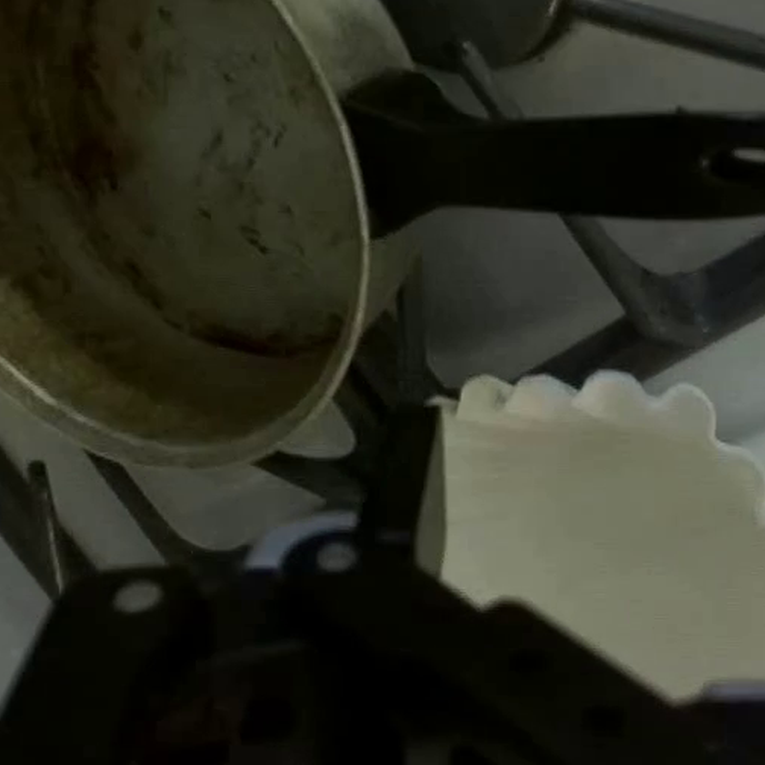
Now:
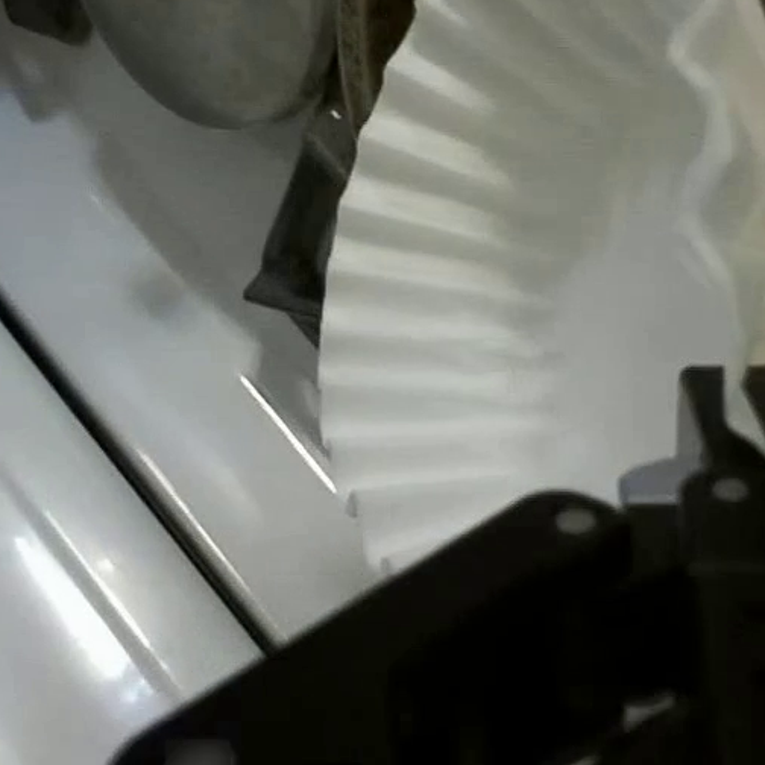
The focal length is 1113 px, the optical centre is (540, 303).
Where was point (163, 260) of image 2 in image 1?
out of view
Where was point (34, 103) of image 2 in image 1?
out of view
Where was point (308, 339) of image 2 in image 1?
out of view
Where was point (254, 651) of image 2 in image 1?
out of view
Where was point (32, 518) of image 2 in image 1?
out of view
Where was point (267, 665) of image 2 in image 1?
on the gripper
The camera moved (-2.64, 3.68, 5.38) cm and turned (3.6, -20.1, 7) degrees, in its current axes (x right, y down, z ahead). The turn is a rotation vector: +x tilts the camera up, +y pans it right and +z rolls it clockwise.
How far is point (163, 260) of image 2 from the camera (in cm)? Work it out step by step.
Same point in image 1: out of view, so can't triangulate
Depth by eye ≈ 55.3 cm
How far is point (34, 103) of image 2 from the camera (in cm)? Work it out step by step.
Same point in image 1: out of view, so can't triangulate
Depth by eye ≈ 57.2 cm
